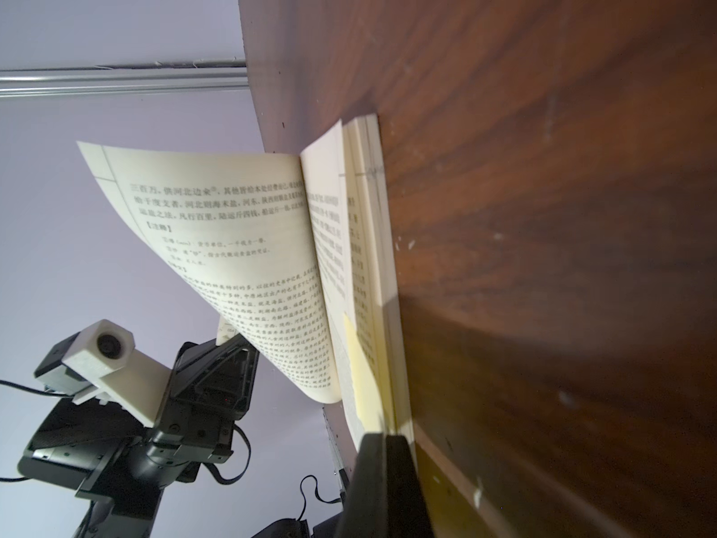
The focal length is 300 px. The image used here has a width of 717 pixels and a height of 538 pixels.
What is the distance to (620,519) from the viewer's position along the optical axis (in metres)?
0.044

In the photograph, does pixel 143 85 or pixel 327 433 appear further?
pixel 327 433

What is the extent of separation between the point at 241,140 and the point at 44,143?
1.118ft

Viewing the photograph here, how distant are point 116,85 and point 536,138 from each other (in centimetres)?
79.4

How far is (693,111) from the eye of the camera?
0.028m

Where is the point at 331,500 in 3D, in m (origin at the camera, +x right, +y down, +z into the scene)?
(-0.006, 0.049, 0.068)

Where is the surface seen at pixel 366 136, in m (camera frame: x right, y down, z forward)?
(0.003, -0.040, 0.097)

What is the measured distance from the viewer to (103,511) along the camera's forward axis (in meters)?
0.303

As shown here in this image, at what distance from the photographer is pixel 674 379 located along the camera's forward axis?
1.34 inches

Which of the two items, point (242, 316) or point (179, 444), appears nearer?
point (242, 316)

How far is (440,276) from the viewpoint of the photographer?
0.079 metres

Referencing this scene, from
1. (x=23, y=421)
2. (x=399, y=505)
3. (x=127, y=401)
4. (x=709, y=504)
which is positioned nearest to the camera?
(x=709, y=504)

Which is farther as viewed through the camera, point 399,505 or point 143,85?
point 143,85

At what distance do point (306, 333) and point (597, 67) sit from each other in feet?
0.662

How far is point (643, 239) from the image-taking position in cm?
3.3

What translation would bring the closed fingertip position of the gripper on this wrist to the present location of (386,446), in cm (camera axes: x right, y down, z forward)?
(0.4, -0.5, -1.1)

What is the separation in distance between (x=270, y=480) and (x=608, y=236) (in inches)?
33.98

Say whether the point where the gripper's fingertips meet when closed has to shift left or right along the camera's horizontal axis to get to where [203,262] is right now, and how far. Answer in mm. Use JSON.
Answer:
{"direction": "left", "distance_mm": 87}

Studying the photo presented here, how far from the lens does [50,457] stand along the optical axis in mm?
286

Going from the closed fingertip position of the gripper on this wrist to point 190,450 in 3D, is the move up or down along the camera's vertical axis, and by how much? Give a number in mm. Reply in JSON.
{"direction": "down", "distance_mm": 100}

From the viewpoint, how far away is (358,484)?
0.070m

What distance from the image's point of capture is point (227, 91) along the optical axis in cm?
65.5

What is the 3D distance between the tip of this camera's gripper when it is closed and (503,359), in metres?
0.053

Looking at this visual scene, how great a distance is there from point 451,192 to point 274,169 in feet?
0.398

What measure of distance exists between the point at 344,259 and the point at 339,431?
333 mm

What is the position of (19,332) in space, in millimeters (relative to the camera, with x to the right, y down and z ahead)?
(-627, 110, 580)

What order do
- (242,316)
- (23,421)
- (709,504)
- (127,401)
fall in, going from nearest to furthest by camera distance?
(709,504), (242,316), (127,401), (23,421)
